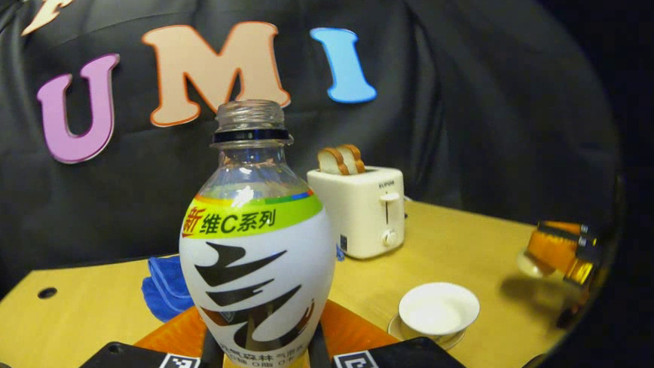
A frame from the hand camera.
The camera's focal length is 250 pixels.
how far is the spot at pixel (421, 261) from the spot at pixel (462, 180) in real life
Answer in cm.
about 72.2 centimetres
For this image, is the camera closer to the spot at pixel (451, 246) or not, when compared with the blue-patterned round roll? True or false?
not in view
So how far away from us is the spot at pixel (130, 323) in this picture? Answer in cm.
about 19.5 centimetres
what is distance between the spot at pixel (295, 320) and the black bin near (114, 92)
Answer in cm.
no black bin visible
